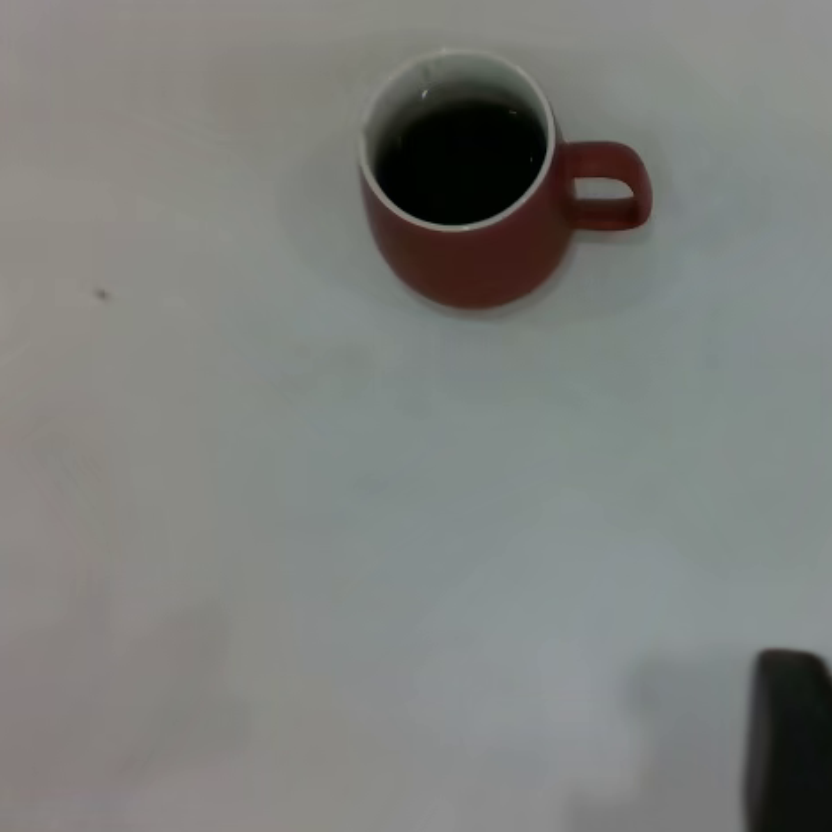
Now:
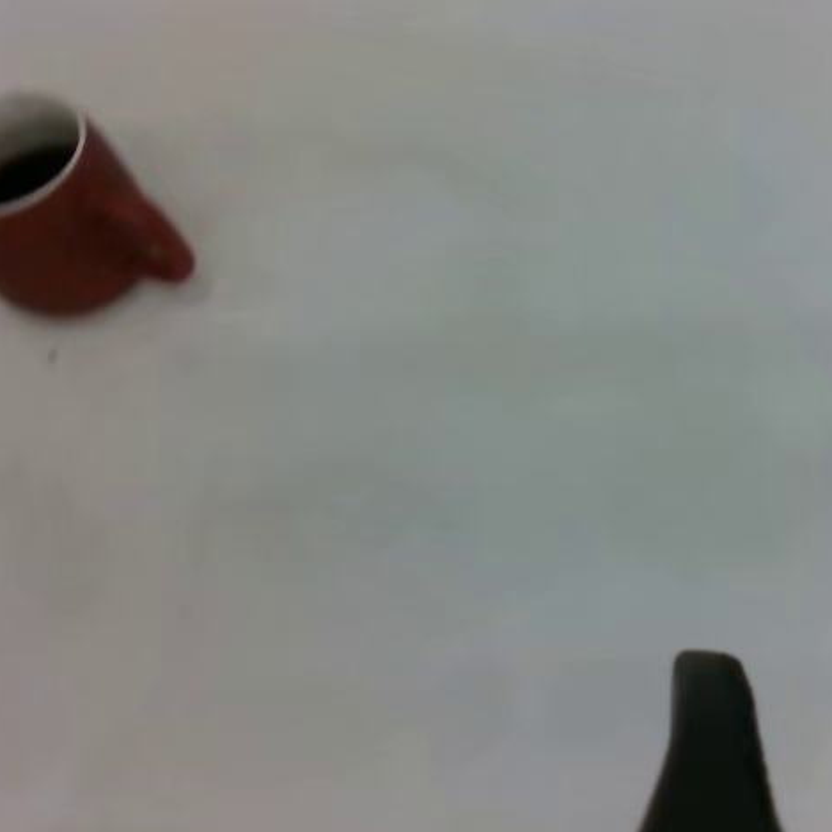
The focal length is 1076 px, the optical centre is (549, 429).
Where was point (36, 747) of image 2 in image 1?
[55, 761]
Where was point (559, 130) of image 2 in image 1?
[711, 101]
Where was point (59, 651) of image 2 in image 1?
[85, 660]
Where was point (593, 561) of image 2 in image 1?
[657, 662]
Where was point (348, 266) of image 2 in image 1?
hidden
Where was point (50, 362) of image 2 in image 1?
[99, 313]
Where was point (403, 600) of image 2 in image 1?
[447, 669]
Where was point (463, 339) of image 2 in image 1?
[556, 364]
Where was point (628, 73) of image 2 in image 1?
[809, 33]
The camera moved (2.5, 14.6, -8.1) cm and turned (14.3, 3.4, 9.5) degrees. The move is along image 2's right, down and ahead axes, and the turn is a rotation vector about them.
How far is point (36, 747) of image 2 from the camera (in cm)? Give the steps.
Match in image 1: (55, 761)
Lens distortion: small
Without the rotation = (55, 761) rotated by (-14.3, -3.4, -9.5) degrees = (0, 1204)
Shift in y = 1204 - 747 = 457 px
Pixels from centre = 1204 - 429 = 775 px
Depth = (focal length * move down - pixels from centre * move ahead) / shift = (1076 * 14.6 - 775 * (-8.1)) / 457 = (15709.6 - (-6277.5)) / 457 = 21987.1 / 457 = 48.1 cm
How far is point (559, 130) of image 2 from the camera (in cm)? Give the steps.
Match in image 1: (711, 101)
Lens distortion: small
Without the rotation = (711, 101) rotated by (-14.3, -3.4, -9.5) degrees = (609, 363)
Shift in y = 363 - 130 = 233 px
Pixels from centre = 363 - 429 = -66 px
Depth = (focal length * move down - pixels from centre * move ahead) / shift = (1076 * 14.6 - (-66) * (-8.1)) / 233 = (15709.6 - 534.6) / 233 = 15175 / 233 = 65.1 cm
